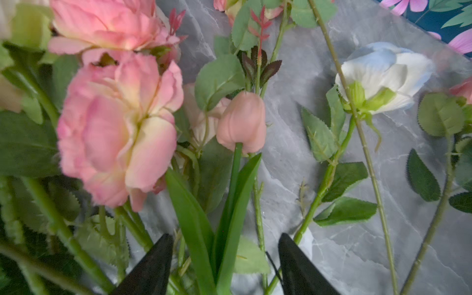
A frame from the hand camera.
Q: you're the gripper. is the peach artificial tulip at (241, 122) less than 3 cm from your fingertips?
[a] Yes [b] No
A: b
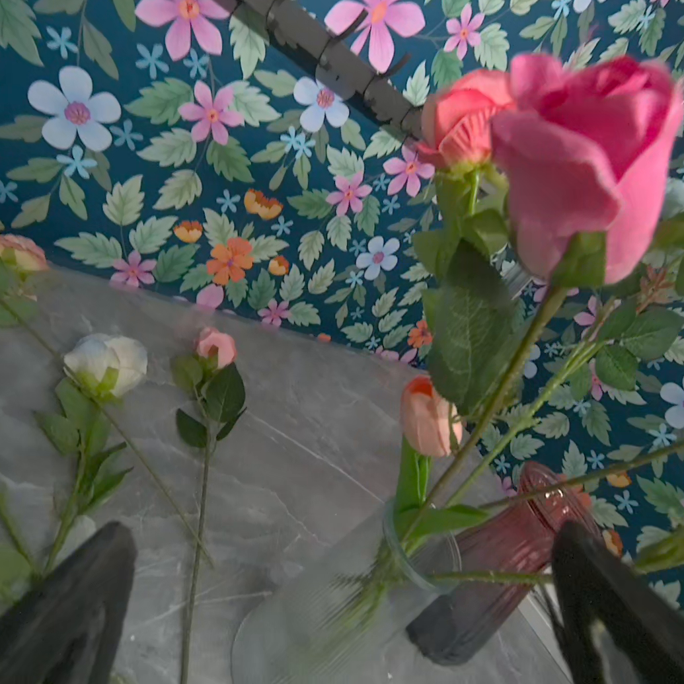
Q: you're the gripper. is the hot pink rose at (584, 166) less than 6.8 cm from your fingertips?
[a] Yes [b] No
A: b
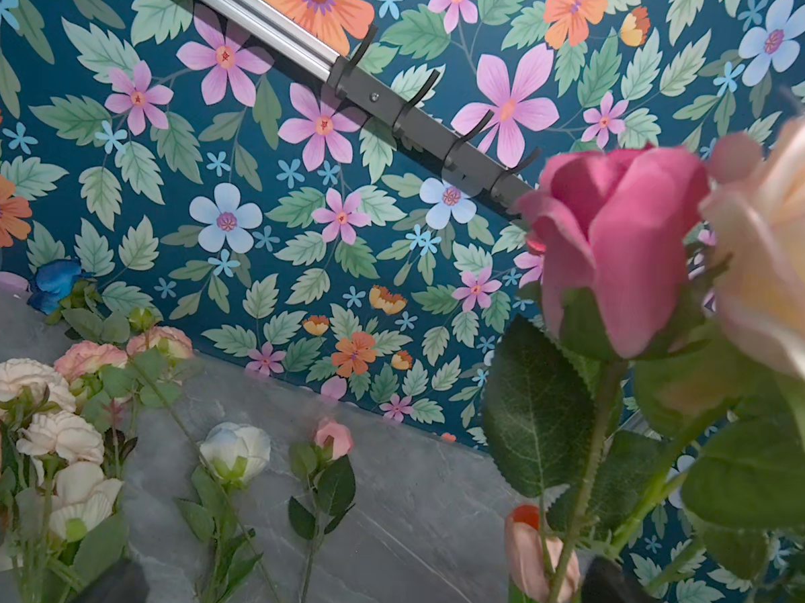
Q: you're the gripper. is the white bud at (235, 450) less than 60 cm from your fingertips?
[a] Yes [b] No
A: a
